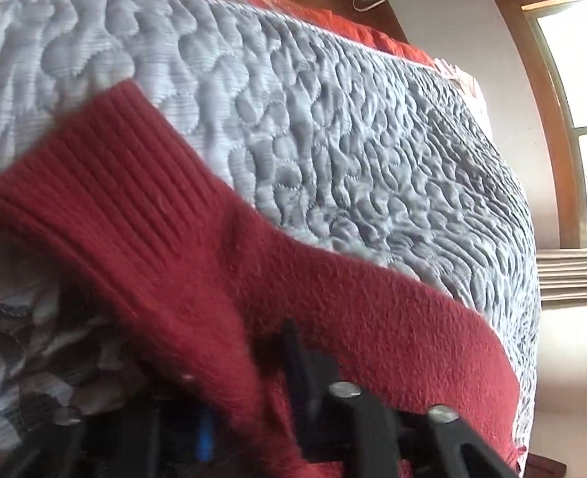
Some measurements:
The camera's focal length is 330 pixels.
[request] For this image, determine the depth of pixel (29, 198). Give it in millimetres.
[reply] 71
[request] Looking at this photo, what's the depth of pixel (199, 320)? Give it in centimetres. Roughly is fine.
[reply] 10
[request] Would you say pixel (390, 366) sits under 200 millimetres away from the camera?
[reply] Yes.
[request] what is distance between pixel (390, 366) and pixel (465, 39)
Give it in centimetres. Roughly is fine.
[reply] 192
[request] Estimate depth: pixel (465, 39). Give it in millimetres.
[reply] 1367
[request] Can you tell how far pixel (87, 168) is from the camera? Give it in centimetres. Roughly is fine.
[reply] 9
